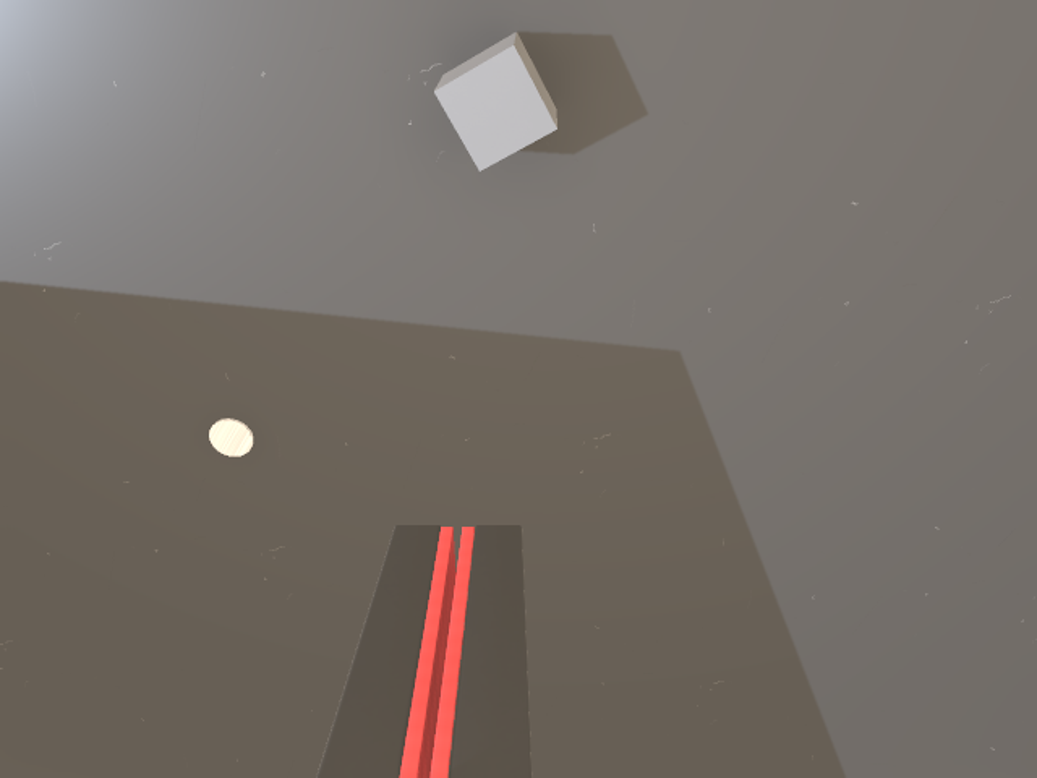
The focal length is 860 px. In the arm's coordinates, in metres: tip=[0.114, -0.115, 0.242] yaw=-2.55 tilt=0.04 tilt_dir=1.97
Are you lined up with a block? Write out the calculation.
Block: at (498, 102)
Where the gripper would land: (516, 121)
Error right in the image ≈ -0.006 m
Error up in the image ≈ 0.007 m
Image right, in the arm's axes = (cos(yaw), sin(yaw)) = (cos(-2.55), sin(-2.55)) = (-0.830, -0.558)
Image up, in the arm's axes = (-sin(yaw), cos(yaw)) = (0.558, -0.830)
Move = error right × image right + error up × image up = -0.006 × (-0.830, -0.558) + 0.007 × (0.558, -0.830) = (0.009, -0.002) m
New position = tip + move = (0.114, -0.115) + (0.009, -0.002) = (0.123, -0.117) m
Length of the move = √(0.009² + (-0.002)²) = 0.009 m
Lined up (within 0.02 m)? 0.009 < 0.02, so yes
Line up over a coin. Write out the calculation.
Coin: at (230, 436)
Where the gripper would land: (516, 121)
Error right in the image ≈ -0.141 m
Error up in the image ≈ -0.152 m
Image right, in the arm's axes = (cos(yaw), sin(yaw)) = (cos(-2.55), sin(-2.55)) = (-0.830, -0.558)
Image up, in the arm's axes = (-sin(yaw), cos(yaw)) = (0.558, -0.830)
Move = error right × image right + error up × image up = -0.141 × (-0.830, -0.558) + (-0.152) × (0.558, -0.830) = (0.032, 0.205) m
New position = tip + move = (0.114, -0.115) + (0.032, 0.205) = (0.146, 0.090) m
Length of the move = √(0.032² + 0.205²) = 0.207 m
Lined up already (within 0.02 m)? 0.207 ≥ 0.02, so no
